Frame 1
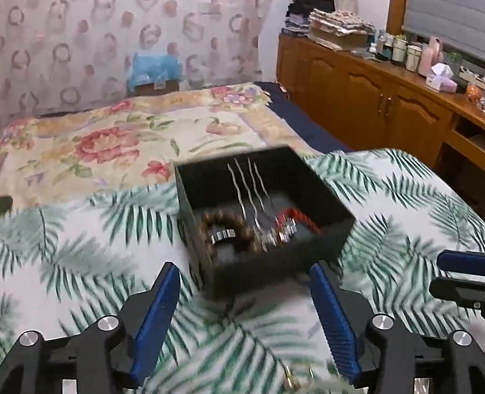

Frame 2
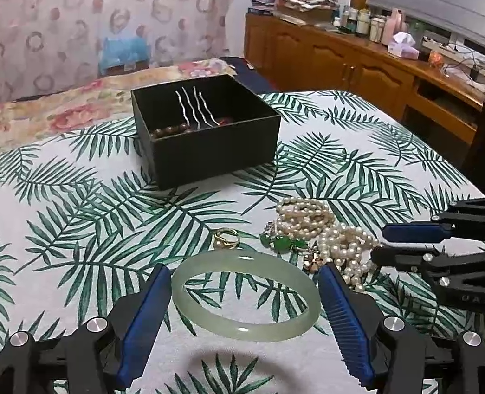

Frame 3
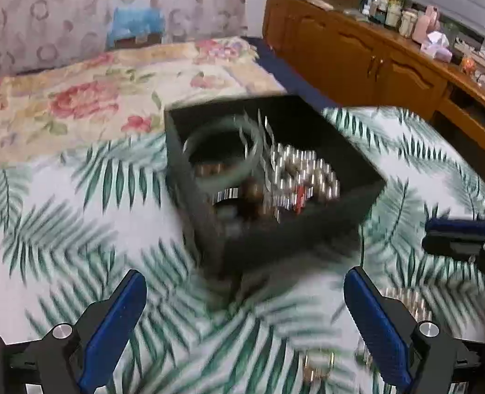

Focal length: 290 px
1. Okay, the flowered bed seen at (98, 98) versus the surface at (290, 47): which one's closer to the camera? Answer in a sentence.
That's the flowered bed seen at (98, 98).
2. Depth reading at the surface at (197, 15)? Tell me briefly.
Maybe 169.4 centimetres.
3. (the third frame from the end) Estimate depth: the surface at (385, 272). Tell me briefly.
Approximately 25.3 centimetres.
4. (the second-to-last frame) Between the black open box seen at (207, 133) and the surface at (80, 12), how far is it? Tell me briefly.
Around 197.8 centimetres.
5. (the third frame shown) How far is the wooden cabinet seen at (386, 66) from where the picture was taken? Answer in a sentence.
It's about 116.3 centimetres away.
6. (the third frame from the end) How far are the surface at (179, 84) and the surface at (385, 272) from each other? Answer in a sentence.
It's about 193.6 centimetres.
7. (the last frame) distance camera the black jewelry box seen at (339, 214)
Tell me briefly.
18.3 centimetres.
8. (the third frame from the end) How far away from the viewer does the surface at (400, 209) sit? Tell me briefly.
Close to 32.4 centimetres.
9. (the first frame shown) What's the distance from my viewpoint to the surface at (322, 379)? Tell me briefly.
Roughly 17.5 centimetres from the viewpoint.
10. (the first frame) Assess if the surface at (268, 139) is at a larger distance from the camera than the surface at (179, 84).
no
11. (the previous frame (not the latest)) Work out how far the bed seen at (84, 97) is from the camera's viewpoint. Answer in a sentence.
I'd estimate 110.7 centimetres.
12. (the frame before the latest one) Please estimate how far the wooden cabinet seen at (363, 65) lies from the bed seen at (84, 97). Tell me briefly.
roughly 136.8 centimetres
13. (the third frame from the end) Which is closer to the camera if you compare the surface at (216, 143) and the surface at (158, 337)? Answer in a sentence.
The closer one is the surface at (158, 337).
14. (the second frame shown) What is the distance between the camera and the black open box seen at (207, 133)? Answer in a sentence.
I'd say 24.2 centimetres.
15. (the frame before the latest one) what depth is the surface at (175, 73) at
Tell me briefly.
131.7 centimetres from the camera.
